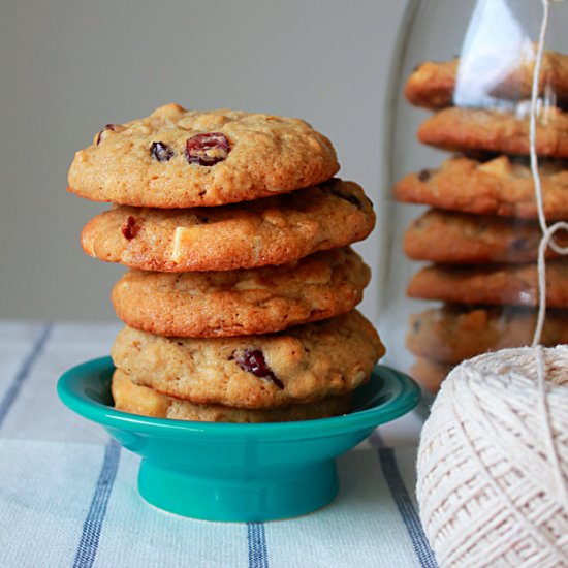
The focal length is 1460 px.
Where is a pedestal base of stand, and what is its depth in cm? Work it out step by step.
Location: (240, 493)
Edges: (140, 493), (337, 493)
Apparent span = 337 - 140 = 197 px
Real span ≈ 5.7 cm
Distance from the camera = focal length · real span / apparent span = 1460 · 5.7 / 197 = 42.2 cm
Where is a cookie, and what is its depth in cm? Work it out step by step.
Location: (232, 231)
Edges: (84, 246), (373, 215)
Apparent span = √((373 - 84)² + (246 - 215)²) = 291 px
Real span ≈ 8.1 cm
Distance from the camera = focal length · real span / apparent span = 1460 · 8.1 / 291 = 40.6 cm
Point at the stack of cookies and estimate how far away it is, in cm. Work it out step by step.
Location: (230, 265)
Edges: (159, 111), (298, 417)
Apparent span = √((298 - 159)² + (417 - 111)²) = 336 px
Real span ≈ 9.5 cm
Distance from the camera = focal length · real span / apparent span = 1460 · 9.5 / 336 = 41.3 cm
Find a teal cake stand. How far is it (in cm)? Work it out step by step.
Location: (238, 450)
Edges: (61, 398), (405, 413)
Apparent span = √((405 - 61)² + (413 - 398)²) = 344 px
Real span ≈ 9.9 cm
Distance from the camera = focal length · real span / apparent span = 1460 · 9.9 / 344 = 42.0 cm
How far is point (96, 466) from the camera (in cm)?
46.7
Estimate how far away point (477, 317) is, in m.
0.493
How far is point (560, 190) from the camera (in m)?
0.473
